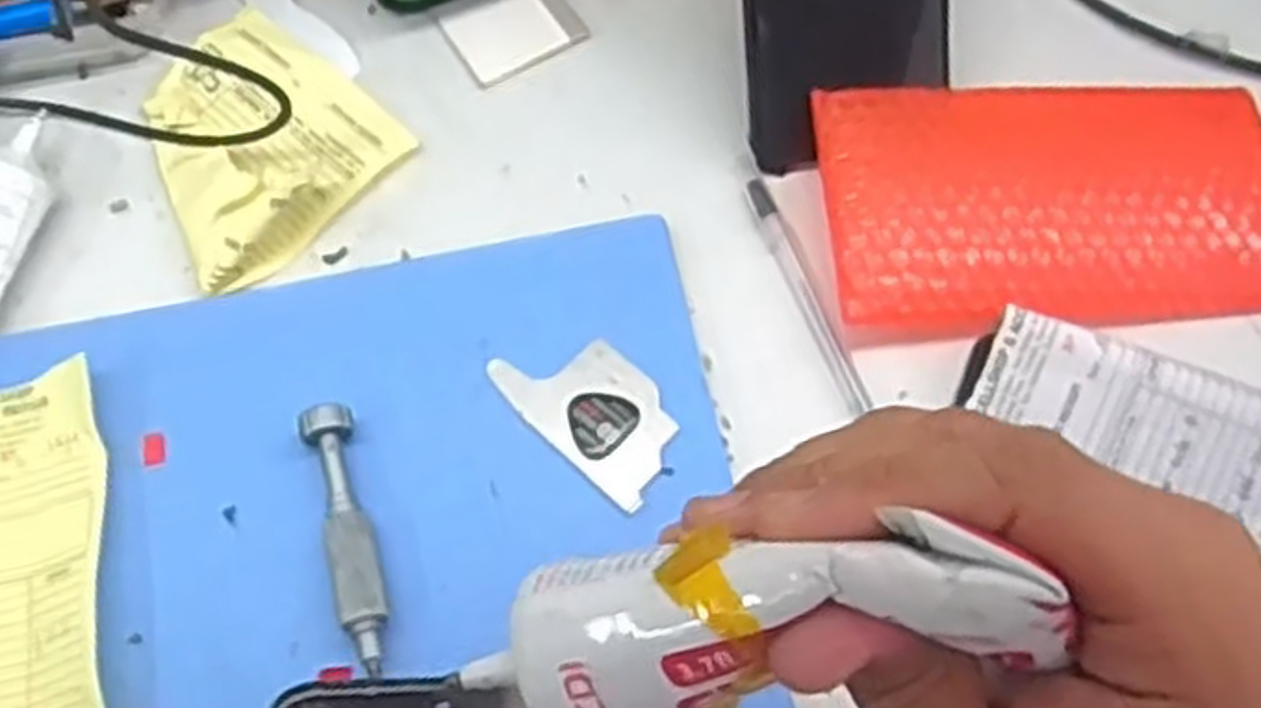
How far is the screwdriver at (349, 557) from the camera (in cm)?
40.1
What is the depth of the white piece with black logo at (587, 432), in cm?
43.2
